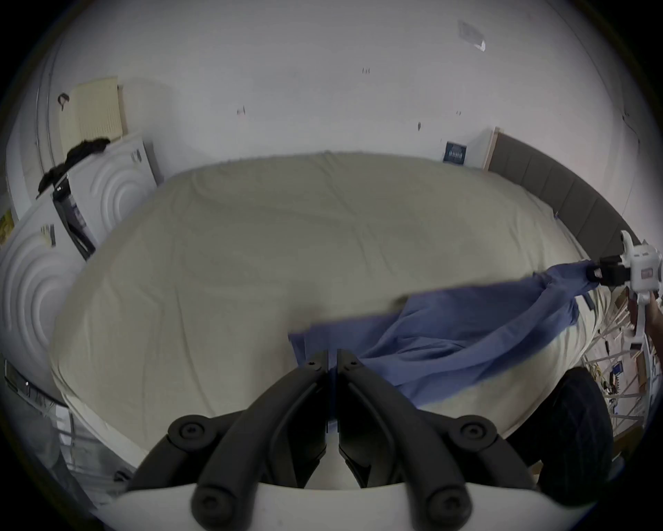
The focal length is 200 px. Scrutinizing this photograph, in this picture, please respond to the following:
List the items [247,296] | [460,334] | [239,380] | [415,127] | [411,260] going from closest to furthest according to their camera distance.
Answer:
[239,380], [460,334], [247,296], [411,260], [415,127]

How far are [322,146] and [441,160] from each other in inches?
30.42

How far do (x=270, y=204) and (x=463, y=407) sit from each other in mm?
524

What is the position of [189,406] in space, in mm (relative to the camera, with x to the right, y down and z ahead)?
(-168, 166, 151)

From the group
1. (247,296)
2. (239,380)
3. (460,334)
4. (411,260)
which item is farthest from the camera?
(411,260)

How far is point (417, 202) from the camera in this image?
0.481m

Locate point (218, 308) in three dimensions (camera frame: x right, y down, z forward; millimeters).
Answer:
(-163, 61, 250)

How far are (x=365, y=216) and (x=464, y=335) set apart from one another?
0.996 ft

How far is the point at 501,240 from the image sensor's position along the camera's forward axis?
0.386 meters

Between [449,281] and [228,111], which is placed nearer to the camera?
[449,281]

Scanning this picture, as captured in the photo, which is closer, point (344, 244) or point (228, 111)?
point (344, 244)

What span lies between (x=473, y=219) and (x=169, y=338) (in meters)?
0.714

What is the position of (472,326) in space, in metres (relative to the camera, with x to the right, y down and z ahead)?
(0.202, 0.086, 0.225)

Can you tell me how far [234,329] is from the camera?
230mm

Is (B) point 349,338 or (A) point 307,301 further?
(A) point 307,301

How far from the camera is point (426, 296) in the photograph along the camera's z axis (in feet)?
0.849

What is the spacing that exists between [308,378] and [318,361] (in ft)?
0.056

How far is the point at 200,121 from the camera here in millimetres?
720

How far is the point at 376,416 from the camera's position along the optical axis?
2.16 inches

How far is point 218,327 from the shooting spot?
229mm

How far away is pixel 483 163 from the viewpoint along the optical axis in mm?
1004

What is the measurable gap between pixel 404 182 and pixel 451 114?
83.0 cm

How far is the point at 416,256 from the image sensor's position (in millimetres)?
330
